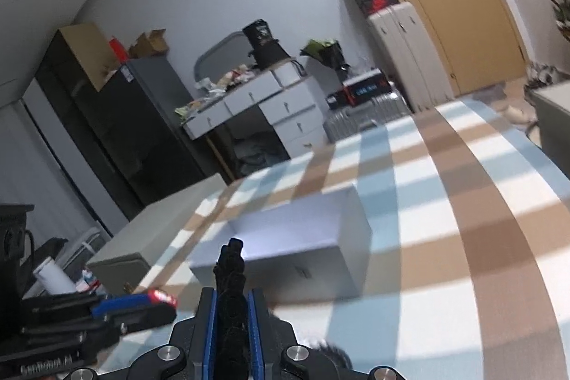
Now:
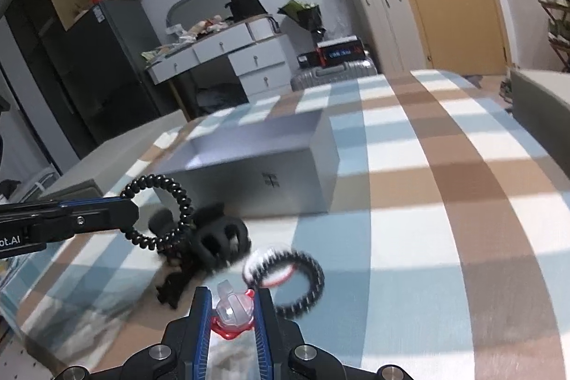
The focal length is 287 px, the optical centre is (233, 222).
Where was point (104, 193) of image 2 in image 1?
[151, 266]
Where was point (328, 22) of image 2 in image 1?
[349, 56]
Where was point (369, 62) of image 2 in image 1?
[396, 94]
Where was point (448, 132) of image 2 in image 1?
[478, 184]
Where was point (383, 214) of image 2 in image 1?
[413, 297]
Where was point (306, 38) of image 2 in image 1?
[332, 76]
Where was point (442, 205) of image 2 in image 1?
[470, 279]
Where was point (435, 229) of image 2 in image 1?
[462, 309]
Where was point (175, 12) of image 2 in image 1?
[202, 64]
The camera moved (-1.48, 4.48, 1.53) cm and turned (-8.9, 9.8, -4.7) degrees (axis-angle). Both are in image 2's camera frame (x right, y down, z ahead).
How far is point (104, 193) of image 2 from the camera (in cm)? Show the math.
Match in image 1: (151, 266)
Lens distortion: too large to triangulate
Estimated depth ≈ 56.2 cm
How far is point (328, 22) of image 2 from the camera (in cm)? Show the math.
Match in image 1: (349, 56)
Lens distortion: too large to triangulate
Estimated depth ≈ 159.3 cm
